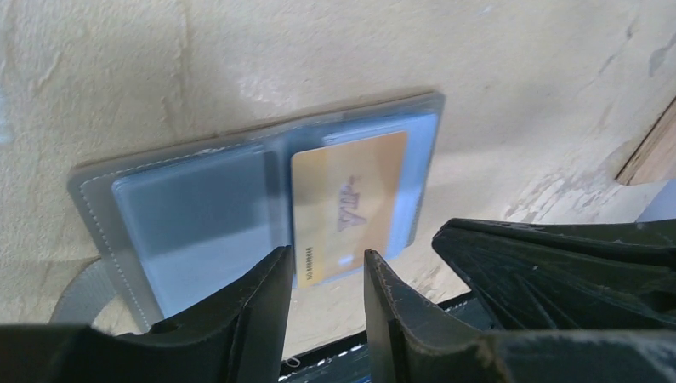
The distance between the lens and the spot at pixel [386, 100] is 16.9 cm.
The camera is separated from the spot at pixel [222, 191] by 14.0 cm.
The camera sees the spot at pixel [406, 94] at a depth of 17.3 cm.
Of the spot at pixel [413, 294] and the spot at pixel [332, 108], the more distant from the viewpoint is the spot at pixel [332, 108].
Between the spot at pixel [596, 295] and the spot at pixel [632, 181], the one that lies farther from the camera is the spot at pixel [632, 181].
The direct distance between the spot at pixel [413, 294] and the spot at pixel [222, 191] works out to 8.2 cm.
